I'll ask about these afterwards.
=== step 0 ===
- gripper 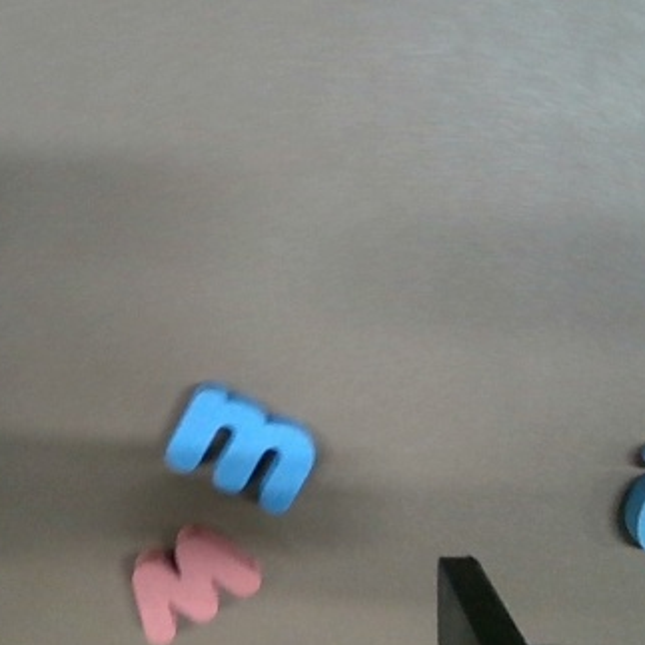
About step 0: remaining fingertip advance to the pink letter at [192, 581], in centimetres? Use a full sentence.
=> Only counting the approach direction, the pink letter at [192, 581] is forward of the fingertip plane by 4.5 cm.
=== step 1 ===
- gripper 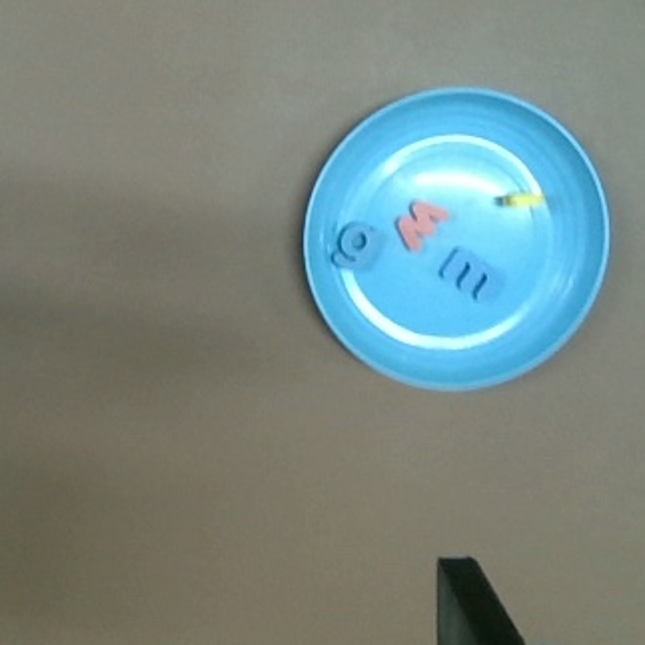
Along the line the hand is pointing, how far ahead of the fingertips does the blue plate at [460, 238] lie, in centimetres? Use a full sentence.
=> For the fingertips to be even with the blue plate at [460, 238], the arm must advance 36.4 cm.
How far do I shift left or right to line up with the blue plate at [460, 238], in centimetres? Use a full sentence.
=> Taken left-right from the claw, the blue plate at [460, 238] is located 14.8 cm to the right.
